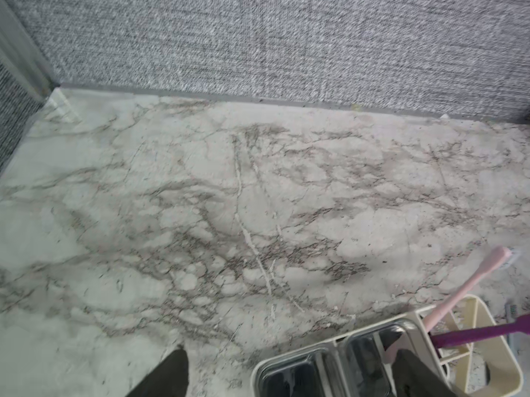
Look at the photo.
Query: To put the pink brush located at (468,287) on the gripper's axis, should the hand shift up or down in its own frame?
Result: down
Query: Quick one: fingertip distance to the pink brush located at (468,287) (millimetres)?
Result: 181
